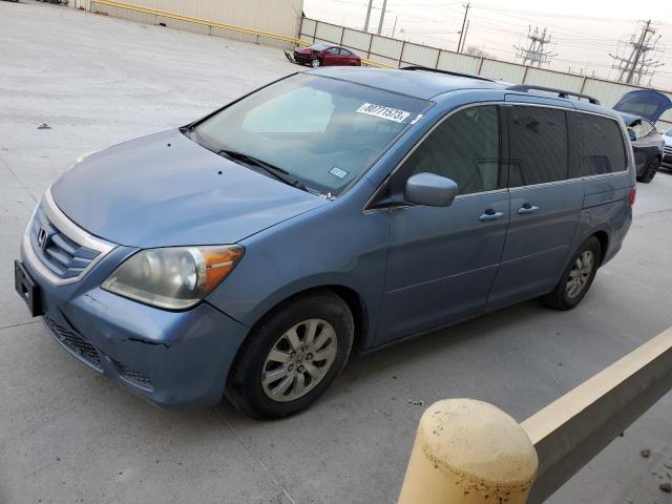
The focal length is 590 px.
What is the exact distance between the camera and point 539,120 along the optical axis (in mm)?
4141

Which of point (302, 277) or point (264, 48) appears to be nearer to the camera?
point (302, 277)

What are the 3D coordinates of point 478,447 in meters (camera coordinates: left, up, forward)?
(-0.28, -0.39, 1.17)

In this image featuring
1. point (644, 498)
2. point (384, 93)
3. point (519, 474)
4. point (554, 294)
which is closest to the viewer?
point (519, 474)

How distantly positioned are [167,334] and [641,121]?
48.7 feet

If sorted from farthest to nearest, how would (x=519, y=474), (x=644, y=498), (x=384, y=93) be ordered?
(x=384, y=93) > (x=644, y=498) > (x=519, y=474)

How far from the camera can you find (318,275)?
2.76 meters

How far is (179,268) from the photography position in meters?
2.48

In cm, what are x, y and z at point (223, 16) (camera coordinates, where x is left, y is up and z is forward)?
(724, 1511, 3753)

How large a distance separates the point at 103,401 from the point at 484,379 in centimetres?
230

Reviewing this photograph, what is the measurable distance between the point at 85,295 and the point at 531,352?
3121 millimetres

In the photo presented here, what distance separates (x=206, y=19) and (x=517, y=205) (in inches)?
1467

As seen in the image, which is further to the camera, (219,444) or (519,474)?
(219,444)

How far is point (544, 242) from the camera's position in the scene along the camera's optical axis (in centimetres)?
424

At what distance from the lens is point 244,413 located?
2865 millimetres

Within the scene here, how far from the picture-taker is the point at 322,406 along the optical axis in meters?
3.17

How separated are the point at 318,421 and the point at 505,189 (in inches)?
75.1

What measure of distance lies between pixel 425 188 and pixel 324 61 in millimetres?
28181

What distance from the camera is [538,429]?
1.53 metres

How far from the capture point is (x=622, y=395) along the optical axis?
1.96 metres

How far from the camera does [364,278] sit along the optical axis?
302cm

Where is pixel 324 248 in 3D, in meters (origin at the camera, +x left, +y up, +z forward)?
(0.05, 0.02, 2.80)
